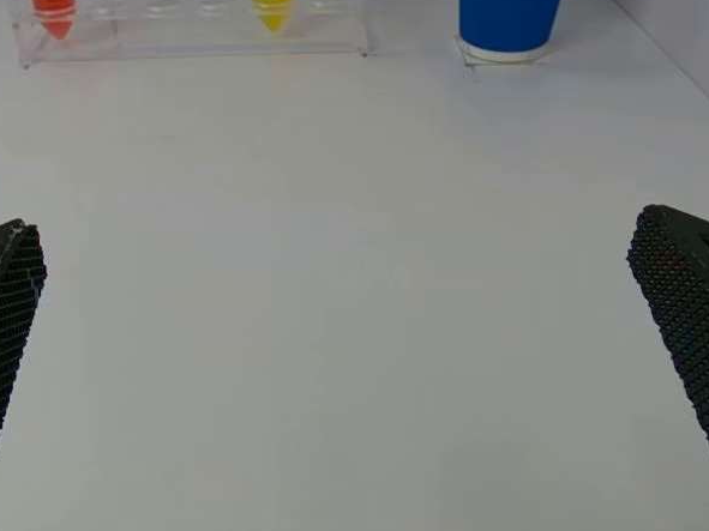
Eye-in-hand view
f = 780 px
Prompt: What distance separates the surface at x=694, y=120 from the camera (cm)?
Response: About 46.6 cm

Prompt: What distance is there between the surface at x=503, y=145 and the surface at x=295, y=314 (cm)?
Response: About 17.8 cm

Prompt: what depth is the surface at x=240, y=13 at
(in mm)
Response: About 528 mm

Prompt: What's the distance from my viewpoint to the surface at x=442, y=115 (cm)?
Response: About 46.3 cm

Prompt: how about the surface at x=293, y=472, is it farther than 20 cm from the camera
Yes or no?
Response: Yes

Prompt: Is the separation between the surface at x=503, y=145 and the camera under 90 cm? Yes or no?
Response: Yes

